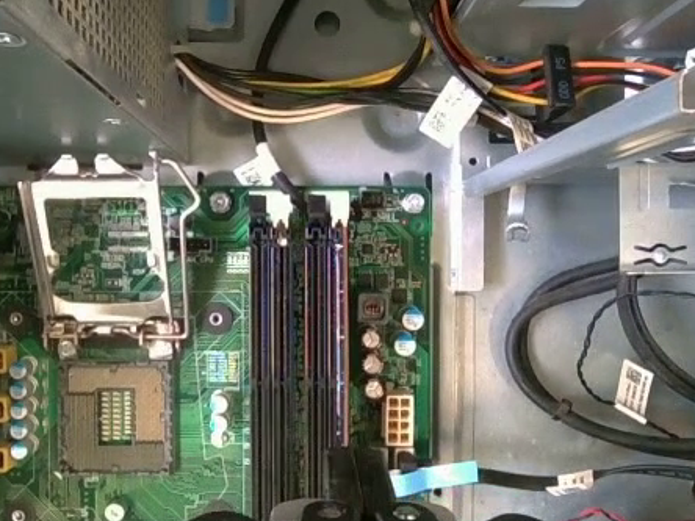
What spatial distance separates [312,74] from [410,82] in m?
0.04

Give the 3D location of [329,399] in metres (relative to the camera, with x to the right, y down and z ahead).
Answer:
(-0.007, 0.051, 0.225)

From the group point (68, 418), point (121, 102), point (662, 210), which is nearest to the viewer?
point (121, 102)

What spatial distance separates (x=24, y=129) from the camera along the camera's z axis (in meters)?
0.17

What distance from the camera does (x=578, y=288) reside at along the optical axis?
0.24 m

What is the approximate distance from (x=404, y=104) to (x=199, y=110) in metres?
0.08

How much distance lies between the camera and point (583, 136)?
0.455 feet

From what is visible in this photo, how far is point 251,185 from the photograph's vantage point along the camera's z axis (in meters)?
0.24

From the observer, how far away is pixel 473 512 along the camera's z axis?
25.1 centimetres

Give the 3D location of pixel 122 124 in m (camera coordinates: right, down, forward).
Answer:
(-0.060, -0.037, 0.163)

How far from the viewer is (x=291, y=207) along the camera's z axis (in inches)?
8.62

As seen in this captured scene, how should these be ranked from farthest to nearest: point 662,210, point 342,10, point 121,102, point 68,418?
1. point 342,10
2. point 68,418
3. point 662,210
4. point 121,102

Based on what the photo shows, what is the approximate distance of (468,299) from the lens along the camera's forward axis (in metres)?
0.25

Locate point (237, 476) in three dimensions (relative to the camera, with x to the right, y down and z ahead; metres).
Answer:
(-0.042, 0.081, 0.229)

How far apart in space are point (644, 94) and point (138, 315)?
174mm

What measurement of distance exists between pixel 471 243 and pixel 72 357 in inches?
6.14

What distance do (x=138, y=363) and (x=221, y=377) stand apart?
3.1cm

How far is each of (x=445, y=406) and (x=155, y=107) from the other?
0.15 metres

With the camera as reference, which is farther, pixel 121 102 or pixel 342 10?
pixel 342 10

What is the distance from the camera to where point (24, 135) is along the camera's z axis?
17.4 cm

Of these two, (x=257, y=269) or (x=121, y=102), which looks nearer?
(x=121, y=102)

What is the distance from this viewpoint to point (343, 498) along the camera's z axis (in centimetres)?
12.9

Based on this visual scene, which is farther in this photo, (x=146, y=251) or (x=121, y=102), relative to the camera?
(x=146, y=251)
